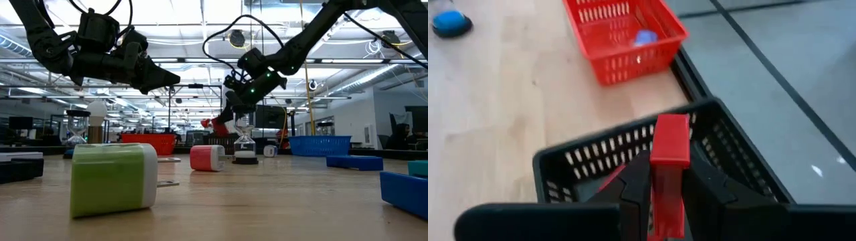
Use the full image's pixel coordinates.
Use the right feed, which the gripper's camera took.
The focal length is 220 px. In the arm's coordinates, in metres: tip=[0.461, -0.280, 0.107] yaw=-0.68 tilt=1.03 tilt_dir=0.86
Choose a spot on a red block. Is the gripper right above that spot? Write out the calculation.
Red block: pixel (670, 143)
Where the gripper would land: (663, 159)
Offset right in the picture ~ 0.001 m
Offset up in the picture ~ -0.002 m
Picture right, in the arm's axes = (cos(yaw), sin(yaw)) = (cos(-0.68), sin(-0.68)) = (0.778, -0.629)
Picture up, in the arm's axes = (-sin(yaw), cos(yaw)) = (0.629, 0.778)
Move = offset right * picture right + offset up * picture up = 0.001 * (0.778, -0.629) + (-0.002) * (0.629, 0.778) = (0.000, -0.002) m
New position = tip + move = (0.461, -0.280) + (0.000, -0.002) = (0.461, -0.282) m
Distance to move = sqrt(0.000**2 + (-0.002)**2) = 0.002 m
Lined up (within 0.02 m)? 0.002 < 0.02, so yes
